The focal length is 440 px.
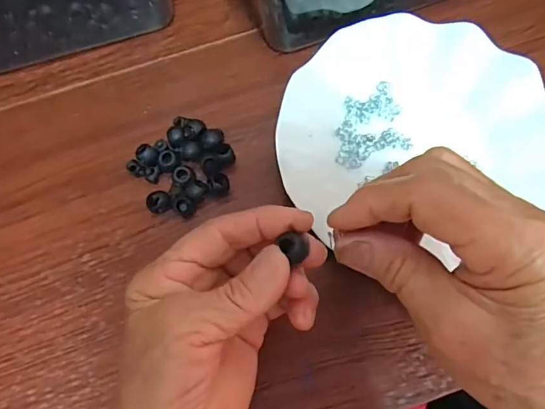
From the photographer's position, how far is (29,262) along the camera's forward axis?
0.960ft

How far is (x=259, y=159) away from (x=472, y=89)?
0.16 m

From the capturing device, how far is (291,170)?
0.948ft

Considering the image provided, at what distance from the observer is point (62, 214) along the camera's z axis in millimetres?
305

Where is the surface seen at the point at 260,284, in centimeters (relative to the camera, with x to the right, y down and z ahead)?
(-0.5, 3.5, 19.4)

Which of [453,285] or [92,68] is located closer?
[453,285]

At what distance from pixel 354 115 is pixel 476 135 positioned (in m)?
0.08

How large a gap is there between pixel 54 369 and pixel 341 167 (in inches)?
8.92

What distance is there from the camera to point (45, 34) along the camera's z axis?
32.4 cm

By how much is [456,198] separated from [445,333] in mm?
50

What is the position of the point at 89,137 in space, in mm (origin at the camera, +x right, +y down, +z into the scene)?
(-133, -49, 319)

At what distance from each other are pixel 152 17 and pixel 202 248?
0.22 meters

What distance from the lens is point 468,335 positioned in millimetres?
156

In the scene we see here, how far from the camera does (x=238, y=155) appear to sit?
322 mm

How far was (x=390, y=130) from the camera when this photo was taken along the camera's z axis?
0.31m

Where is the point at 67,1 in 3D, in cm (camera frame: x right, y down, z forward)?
(-13.7, -13.6, 29.3)

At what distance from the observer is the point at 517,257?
0.14 metres

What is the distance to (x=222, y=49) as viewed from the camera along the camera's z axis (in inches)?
13.39

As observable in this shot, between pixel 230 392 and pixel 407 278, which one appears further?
pixel 230 392

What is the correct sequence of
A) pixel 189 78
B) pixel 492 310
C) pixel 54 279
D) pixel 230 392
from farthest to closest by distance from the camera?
pixel 189 78, pixel 54 279, pixel 230 392, pixel 492 310

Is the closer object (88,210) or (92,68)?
(88,210)

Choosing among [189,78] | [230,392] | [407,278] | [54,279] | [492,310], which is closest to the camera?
[492,310]

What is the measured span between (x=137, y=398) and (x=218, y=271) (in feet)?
0.22
